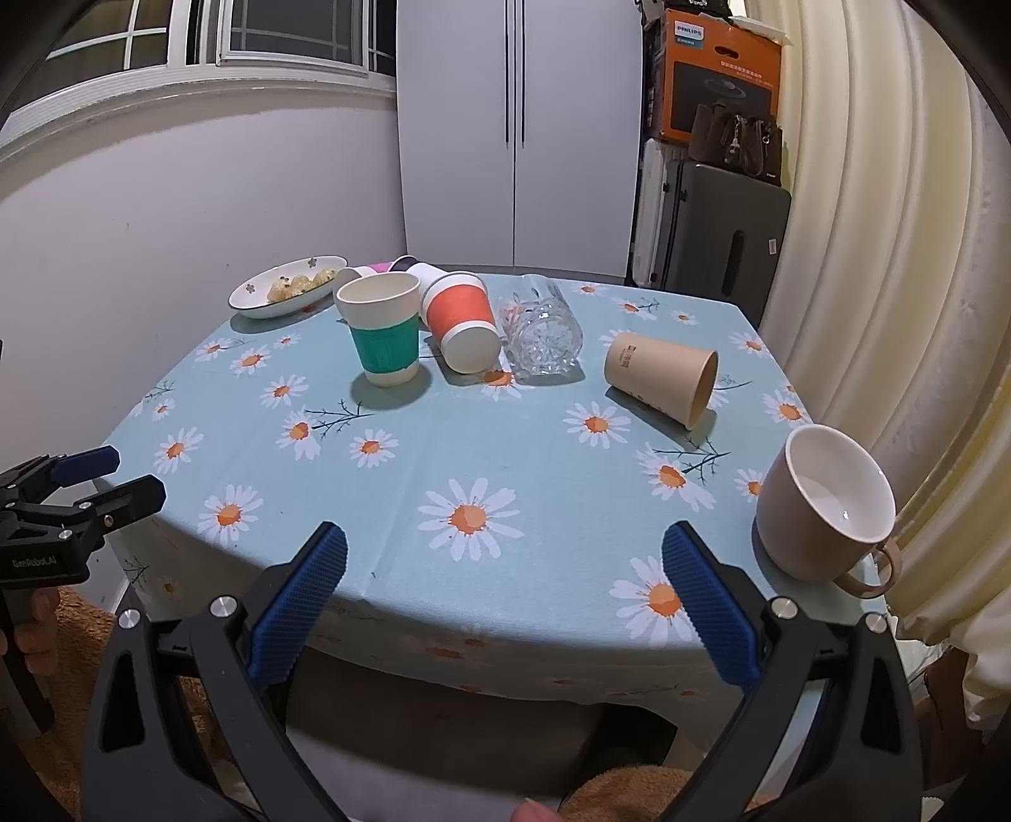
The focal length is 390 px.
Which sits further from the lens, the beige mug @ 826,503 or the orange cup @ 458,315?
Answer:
the orange cup
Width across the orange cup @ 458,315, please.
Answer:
2.4 inches
